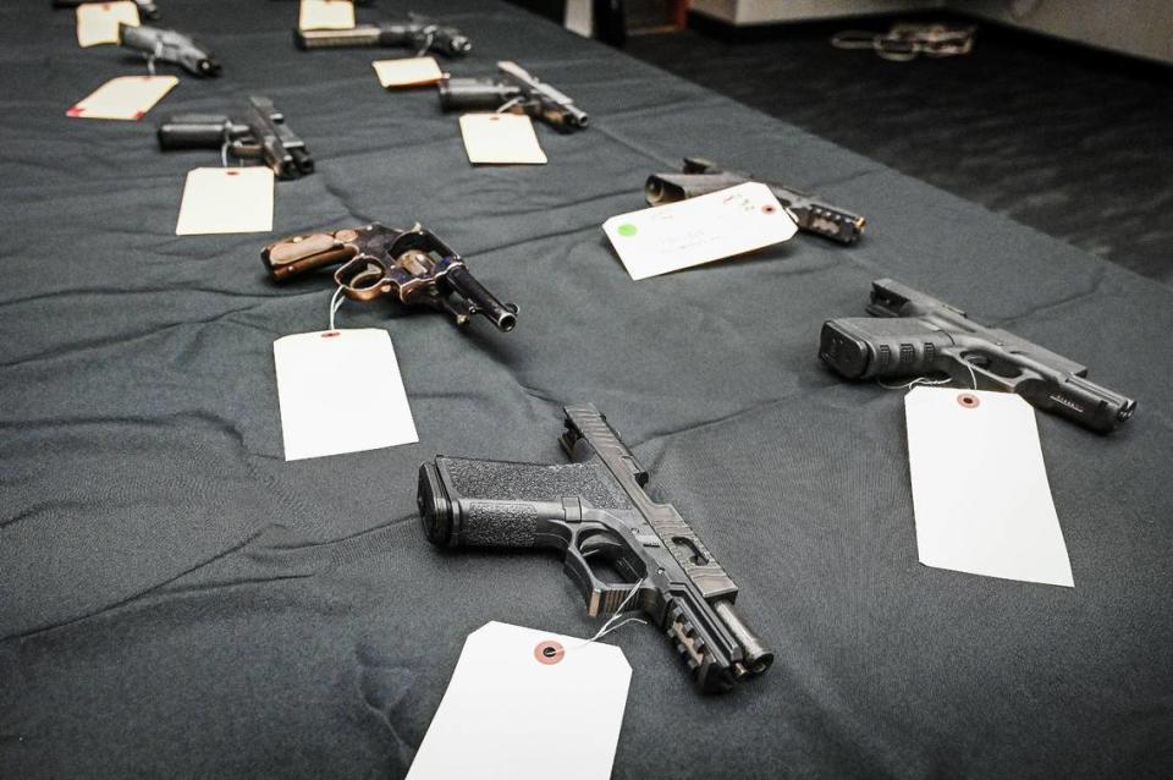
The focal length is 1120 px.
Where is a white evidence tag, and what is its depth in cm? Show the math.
Location: (982, 485)
Edge pixels: (936, 388), (1026, 581)
Span in pixels = √((1026 - 936)² + (581 - 388)²) = 213 px
Actual span ≈ 11.1 cm
Depth = focal length · actual span / span in pixels = 1120 · 11.1 / 213 = 58.4 cm
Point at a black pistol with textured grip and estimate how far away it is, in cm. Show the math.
Location: (600, 540)
Edge pixels: (436, 457), (771, 653)
Span in pixels = √((771 - 436)² + (653 - 457)²) = 388 px
Actual span ≈ 18.4 cm
Depth = focal length · actual span / span in pixels = 1120 · 18.4 / 388 = 53.1 cm
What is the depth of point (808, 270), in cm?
79.3
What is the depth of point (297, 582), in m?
0.525
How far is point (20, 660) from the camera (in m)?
0.485
